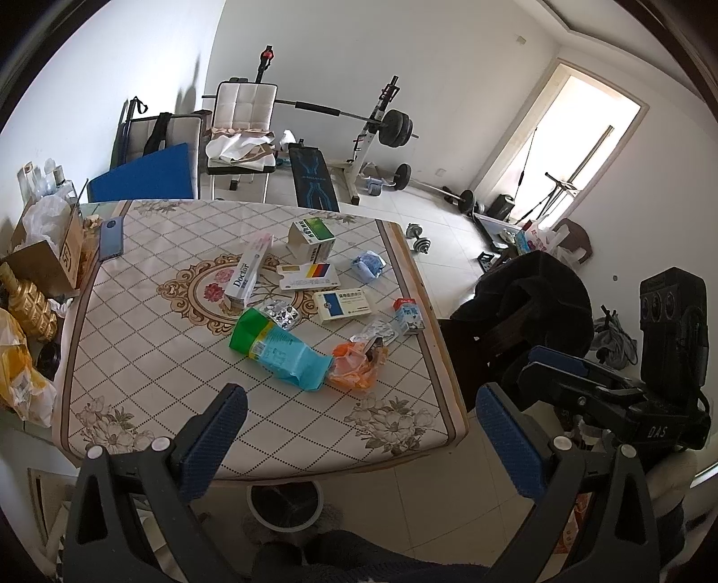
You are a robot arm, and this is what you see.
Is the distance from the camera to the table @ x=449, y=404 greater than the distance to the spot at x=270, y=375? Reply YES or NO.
YES
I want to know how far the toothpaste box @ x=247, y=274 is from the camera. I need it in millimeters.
about 541 mm
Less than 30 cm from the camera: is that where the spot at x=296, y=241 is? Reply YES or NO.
NO
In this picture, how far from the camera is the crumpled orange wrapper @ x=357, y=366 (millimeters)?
about 514 mm
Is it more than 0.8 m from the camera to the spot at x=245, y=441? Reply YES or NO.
NO
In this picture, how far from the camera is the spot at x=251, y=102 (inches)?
about 52.4 in
